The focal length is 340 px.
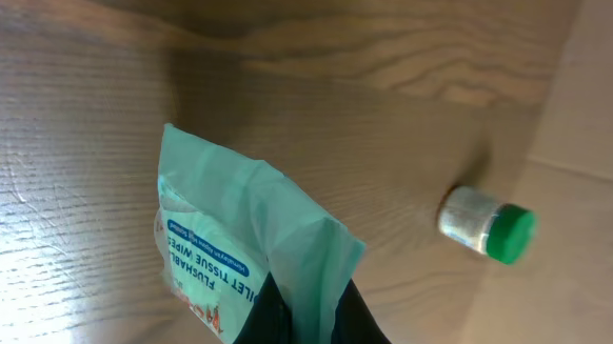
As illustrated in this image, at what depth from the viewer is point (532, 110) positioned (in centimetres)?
49.3

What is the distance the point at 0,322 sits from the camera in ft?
0.594

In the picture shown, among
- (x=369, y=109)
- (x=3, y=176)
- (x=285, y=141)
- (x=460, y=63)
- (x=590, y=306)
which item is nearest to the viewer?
(x=3, y=176)

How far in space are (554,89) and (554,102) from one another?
1.9 centimetres

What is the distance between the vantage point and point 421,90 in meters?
0.329

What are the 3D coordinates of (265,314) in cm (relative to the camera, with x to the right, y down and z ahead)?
(-0.8, 2.9, 6.9)

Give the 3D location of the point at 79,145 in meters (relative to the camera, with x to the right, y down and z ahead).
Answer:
(-0.119, -0.014, 0.176)

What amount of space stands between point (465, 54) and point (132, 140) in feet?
1.063

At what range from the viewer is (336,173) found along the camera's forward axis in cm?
29.6

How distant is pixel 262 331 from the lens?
0.205ft

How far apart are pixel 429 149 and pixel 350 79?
14.6 centimetres

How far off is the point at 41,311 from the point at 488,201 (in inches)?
16.56

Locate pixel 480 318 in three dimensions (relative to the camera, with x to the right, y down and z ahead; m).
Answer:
(0.314, 0.264, 0.615)

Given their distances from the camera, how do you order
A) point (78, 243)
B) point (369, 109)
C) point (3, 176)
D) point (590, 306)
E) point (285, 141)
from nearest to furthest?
point (3, 176) → point (78, 243) → point (285, 141) → point (369, 109) → point (590, 306)

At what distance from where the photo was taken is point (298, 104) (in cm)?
25.0

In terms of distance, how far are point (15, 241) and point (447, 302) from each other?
0.542 metres

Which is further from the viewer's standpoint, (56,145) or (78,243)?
(78,243)

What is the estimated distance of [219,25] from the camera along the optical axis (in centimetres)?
19.9

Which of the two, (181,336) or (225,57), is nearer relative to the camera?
(225,57)

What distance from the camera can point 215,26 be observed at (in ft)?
0.648

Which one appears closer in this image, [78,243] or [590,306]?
[78,243]

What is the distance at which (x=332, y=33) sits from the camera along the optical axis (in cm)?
24.7

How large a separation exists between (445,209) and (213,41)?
1.109 feet
